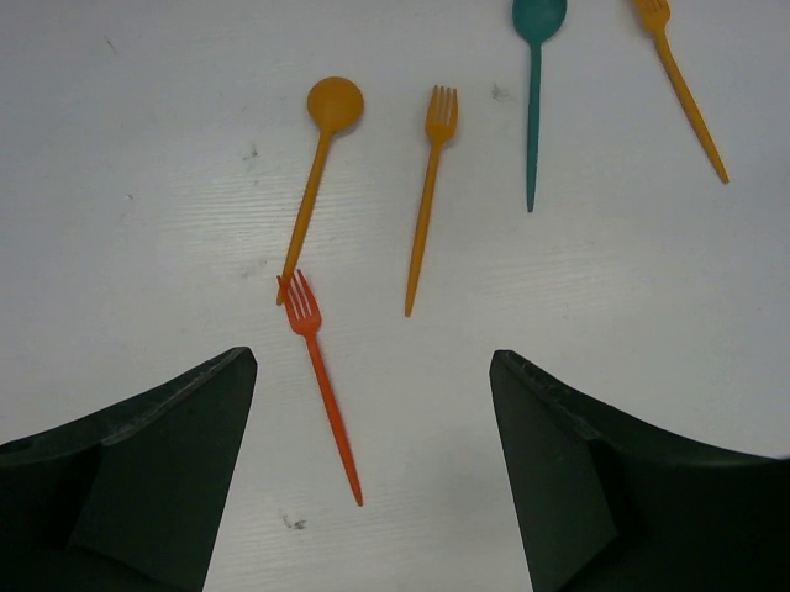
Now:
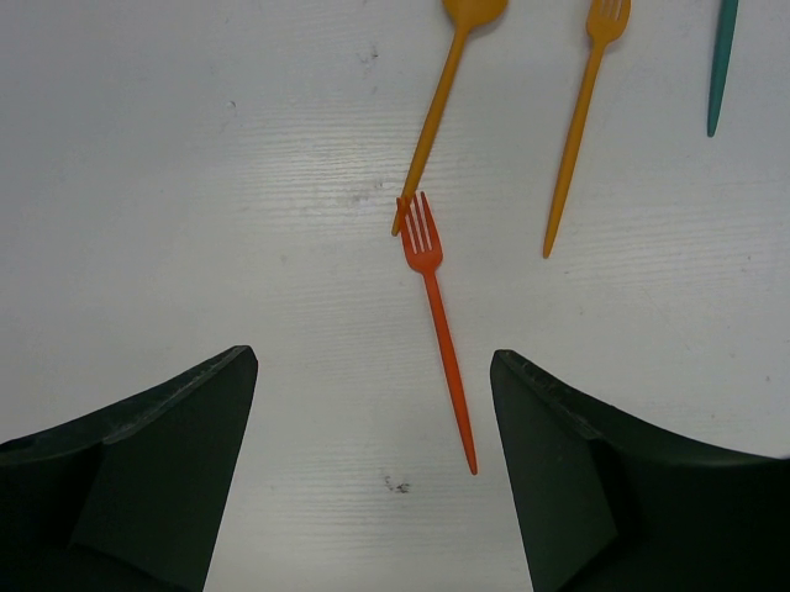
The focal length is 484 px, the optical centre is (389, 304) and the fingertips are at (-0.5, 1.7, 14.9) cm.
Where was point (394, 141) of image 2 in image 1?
[274, 225]
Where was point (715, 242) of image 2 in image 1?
[540, 296]
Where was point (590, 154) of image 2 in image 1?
[438, 230]
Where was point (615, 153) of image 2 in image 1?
[457, 228]
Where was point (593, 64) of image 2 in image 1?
[433, 158]
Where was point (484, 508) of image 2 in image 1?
[371, 535]
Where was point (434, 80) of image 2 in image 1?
[306, 173]
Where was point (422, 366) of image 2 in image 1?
[309, 416]
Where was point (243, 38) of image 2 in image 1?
[137, 140]
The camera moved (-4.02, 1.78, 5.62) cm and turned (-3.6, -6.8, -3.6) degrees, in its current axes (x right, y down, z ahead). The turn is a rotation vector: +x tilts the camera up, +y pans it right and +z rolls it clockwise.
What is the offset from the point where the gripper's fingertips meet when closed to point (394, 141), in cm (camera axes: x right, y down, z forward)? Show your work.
Match in image 1: (274, 225)
Lens distortion: small
Without the rotation = (274, 225) rotated by (3.6, 6.8, 3.6) degrees = (338, 190)
Parallax in x = 338 - 394 = -56 px
Pixels from centre = 338 - 389 = -51 px
Depth = (focal length * move right - pixels from centre * move ahead) / parallax = (484 * (-4.02) - (-51) * 5.62) / (-56) = (-1945.68 - (-286.62)) / (-56) = -1659.06 / (-56) = 29.6 cm
Right of the camera = (x - centre x) * depth / focal length = (394 - 389) * 29.6 / 484 = 0.3 cm
Down from the camera = (y - centre y) * depth / focal length = (141 - 304) * 29.6 / 484 = -10.0 cm
From the fingertips = (right, down, depth) - fingertips = (0.3, -10.0, 29.6) - (-0.5, 1.7, 14.9) = (0.8, -11.7, 14.7) cm
If I closed now, would that point be between the fingertips? no
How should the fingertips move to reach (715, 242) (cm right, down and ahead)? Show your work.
Match in image 1: (540, 296)
Lens distortion: small
Without the rotation = (540, 296) rotated by (3.6, 6.8, 3.6) degrees = (607, 276)
Parallax in x = 607 - 715 = -108 px
Pixels from centre = 607 - 389 = 218 px
Depth = (focal length * move right - pixels from centre * move ahead) / parallax = (484 * (-4.02) - 218 * 5.62) / (-108) = (-1945.68 - 1225.16) / (-108) = -3170.84 / (-108) = 29.4 cm
Right of the camera: about 20.1 cm
Down from the camera: about -3.8 cm
From the fingertips = (right, down, depth) - fingertips = (20.1, -3.8, 29.4) - (-0.5, 1.7, 14.9) = (20.6, -5.5, 14.5) cm
If I closed now, would that point be between the fingertips? no
